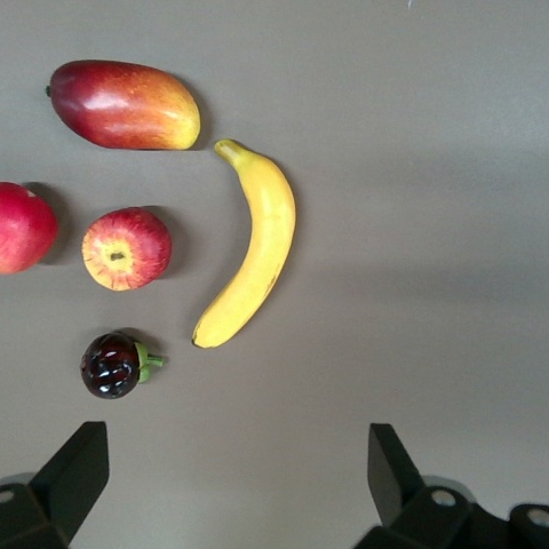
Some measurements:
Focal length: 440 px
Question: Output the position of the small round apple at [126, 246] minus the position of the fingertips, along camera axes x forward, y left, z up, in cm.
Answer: (19.6, 10.3, 8.9)

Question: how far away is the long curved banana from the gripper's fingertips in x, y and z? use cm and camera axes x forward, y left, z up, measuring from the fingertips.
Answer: (20.2, -1.2, 13.3)

